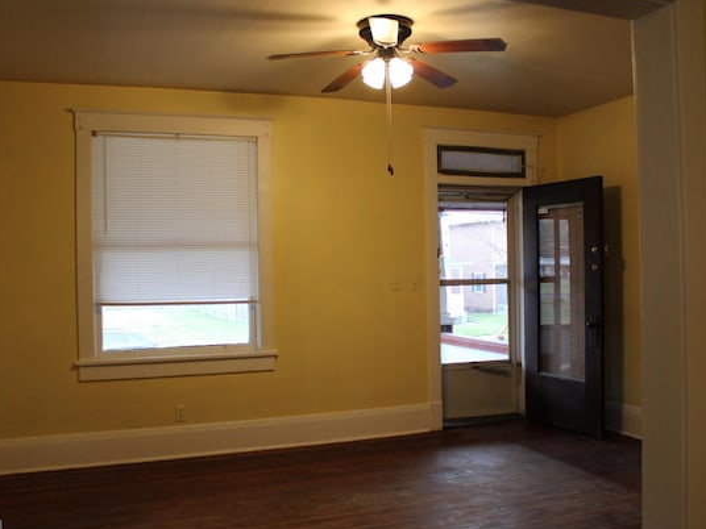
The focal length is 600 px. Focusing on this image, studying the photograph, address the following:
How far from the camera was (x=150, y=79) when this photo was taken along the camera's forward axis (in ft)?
13.3

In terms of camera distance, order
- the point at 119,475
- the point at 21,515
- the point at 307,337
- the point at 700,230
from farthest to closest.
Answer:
the point at 307,337, the point at 119,475, the point at 21,515, the point at 700,230

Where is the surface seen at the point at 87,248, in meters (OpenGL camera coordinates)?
(-1.82, 0.11, -4.08)

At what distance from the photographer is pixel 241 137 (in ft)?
14.5

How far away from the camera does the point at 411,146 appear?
16.1 ft

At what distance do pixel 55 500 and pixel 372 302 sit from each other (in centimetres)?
255

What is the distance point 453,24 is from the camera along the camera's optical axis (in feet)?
10.7

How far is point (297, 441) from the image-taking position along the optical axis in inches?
178

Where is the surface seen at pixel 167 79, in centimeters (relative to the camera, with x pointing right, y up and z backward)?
(-126, 126, -407)

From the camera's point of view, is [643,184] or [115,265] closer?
[643,184]

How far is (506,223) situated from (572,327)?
1.12 m

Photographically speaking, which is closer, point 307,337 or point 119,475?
point 119,475

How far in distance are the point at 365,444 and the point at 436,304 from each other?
1254mm

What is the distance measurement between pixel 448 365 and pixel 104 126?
3316 mm

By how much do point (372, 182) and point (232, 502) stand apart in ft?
8.43

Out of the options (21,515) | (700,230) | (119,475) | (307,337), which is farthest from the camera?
(307,337)

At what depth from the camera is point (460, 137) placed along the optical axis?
5.07 metres

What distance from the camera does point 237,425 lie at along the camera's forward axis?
14.4ft

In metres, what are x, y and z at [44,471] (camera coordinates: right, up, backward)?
(-2.05, -1.38, -3.92)

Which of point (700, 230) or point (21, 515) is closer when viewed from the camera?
point (700, 230)

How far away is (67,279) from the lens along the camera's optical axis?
13.3 ft

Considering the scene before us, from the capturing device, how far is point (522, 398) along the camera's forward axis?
5.43 meters

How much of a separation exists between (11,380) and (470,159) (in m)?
3.87
